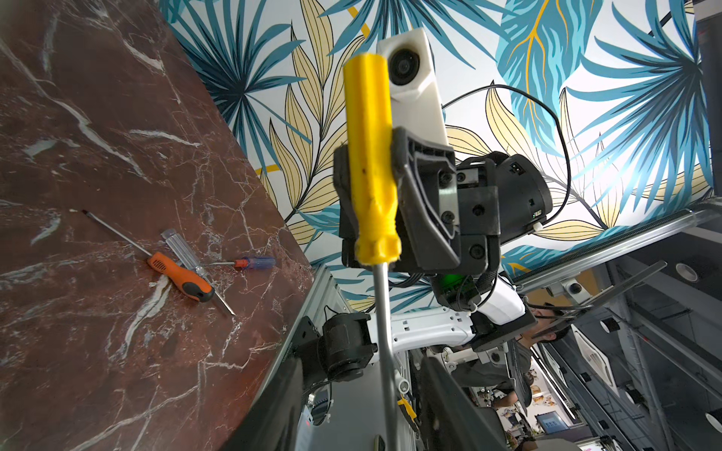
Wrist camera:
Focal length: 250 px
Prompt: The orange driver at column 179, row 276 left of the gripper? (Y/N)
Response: Y

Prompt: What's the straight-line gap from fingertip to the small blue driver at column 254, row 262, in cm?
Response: approx 40.0 cm

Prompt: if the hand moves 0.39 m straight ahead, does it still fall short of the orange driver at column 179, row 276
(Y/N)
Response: N

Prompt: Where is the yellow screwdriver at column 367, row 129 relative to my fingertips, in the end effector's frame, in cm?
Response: right 0.2 cm; up 7.7 cm; forward 2.4 cm

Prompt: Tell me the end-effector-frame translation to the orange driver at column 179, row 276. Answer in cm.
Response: left 22.4 cm; down 10.7 cm; forward 19.0 cm

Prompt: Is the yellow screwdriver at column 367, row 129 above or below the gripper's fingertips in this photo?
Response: above

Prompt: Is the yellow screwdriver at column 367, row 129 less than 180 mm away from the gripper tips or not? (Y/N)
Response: Y

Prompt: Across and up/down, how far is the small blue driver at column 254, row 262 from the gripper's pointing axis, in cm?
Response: left 18.8 cm; down 17.1 cm

